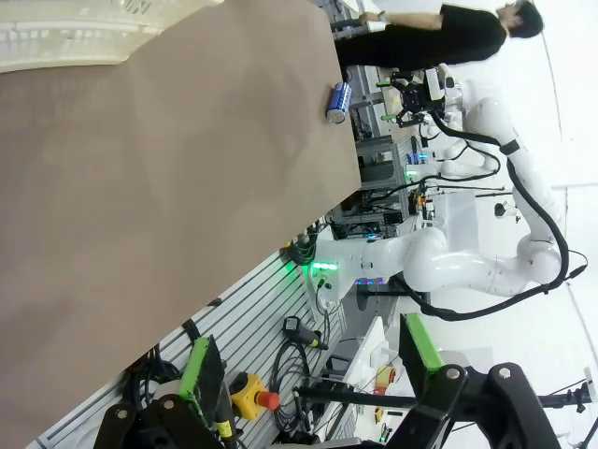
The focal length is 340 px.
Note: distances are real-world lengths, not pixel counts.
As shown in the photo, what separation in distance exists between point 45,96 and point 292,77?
1.845 feet

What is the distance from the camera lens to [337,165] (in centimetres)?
91.4

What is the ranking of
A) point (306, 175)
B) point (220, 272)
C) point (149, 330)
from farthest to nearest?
point (306, 175) → point (220, 272) → point (149, 330)

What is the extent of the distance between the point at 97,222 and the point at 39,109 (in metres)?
0.138

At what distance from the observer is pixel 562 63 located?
2.749 meters

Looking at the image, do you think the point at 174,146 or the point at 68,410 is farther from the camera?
the point at 174,146

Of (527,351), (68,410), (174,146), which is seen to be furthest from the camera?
(527,351)

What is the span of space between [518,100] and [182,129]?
163.93 inches

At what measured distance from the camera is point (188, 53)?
1.448ft

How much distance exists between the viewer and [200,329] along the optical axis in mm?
625

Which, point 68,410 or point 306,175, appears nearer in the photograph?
point 68,410

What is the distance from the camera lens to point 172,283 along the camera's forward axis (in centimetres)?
41.1

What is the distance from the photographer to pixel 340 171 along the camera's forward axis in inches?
36.60

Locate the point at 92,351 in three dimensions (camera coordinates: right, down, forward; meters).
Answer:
(-0.221, 0.129, 0.298)

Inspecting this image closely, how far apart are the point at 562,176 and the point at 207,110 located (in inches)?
169.36

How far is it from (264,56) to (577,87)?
415.5 centimetres

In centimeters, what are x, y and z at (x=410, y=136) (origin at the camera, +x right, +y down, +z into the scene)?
(97.1, -82.1, 278.9)

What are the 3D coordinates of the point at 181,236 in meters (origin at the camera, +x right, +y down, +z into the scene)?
(-0.156, 0.008, 0.431)

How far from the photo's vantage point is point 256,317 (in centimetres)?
79.0

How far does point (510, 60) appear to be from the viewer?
310.8 cm

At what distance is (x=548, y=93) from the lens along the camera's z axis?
299.0 centimetres

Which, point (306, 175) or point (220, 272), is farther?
point (306, 175)

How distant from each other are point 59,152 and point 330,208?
0.659 metres
